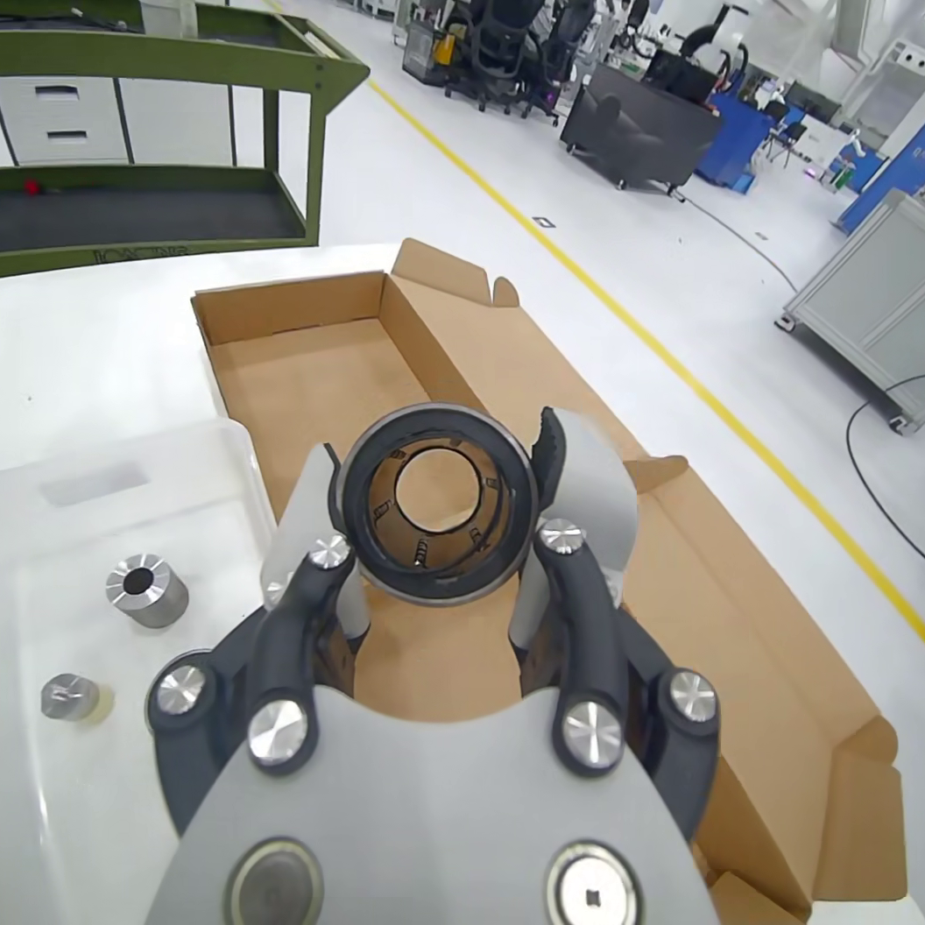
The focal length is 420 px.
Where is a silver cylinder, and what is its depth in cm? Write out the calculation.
Pixel: (143, 586)
Edges: (119, 563), (176, 619)
Size in the image = √((176 − 119)² + (619 − 563)²) = 80 px
Physical size ≈ 5.7 cm
Distance = focal length × physical size / size in the image = 420 × 5.7 / 80 = 29.9 cm
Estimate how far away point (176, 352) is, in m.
0.442
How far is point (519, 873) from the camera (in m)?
0.046
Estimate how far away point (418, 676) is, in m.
0.320
